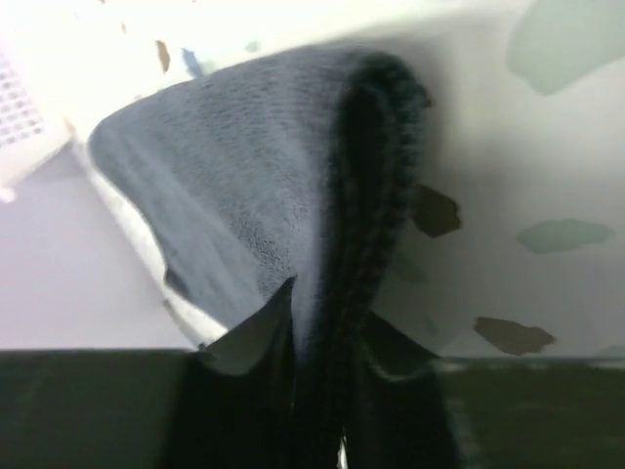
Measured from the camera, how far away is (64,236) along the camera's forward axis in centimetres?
66.1

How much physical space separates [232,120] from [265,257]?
0.184 ft

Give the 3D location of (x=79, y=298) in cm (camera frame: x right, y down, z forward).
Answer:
(-43.5, 10.5, 68.8)

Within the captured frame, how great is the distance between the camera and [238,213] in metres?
0.154

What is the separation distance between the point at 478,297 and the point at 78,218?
73.9 centimetres

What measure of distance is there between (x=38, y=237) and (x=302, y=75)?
725mm

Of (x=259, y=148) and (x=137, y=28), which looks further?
(x=137, y=28)

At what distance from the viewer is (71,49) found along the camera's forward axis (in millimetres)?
274

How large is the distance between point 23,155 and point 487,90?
1.734 feet

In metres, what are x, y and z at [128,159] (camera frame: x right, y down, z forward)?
(-0.112, -0.047, 0.224)

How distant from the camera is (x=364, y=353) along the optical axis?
82mm

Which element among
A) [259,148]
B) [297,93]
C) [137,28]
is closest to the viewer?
[297,93]

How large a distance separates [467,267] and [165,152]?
148mm

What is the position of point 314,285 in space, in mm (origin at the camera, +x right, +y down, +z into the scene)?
(-1, 12, 103)

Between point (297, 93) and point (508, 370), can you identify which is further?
point (297, 93)

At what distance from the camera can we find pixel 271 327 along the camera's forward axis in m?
0.094

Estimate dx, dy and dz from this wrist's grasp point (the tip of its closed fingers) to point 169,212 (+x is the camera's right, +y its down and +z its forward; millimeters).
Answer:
(-87, -34, 75)

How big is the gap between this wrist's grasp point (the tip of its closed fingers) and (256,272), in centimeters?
3.4

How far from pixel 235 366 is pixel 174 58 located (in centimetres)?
14.0

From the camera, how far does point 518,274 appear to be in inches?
3.33

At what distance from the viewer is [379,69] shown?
0.079 metres

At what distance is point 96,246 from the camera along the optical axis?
691 mm

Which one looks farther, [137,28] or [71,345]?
[71,345]

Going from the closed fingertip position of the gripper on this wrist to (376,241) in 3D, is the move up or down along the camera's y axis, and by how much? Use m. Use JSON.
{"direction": "up", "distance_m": 0.018}

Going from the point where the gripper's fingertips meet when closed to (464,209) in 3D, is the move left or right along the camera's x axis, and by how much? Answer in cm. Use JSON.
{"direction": "right", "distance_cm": 3.4}

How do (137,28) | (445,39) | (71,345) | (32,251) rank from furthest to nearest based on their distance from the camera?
(71,345)
(32,251)
(137,28)
(445,39)

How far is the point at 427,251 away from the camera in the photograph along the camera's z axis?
0.337 feet
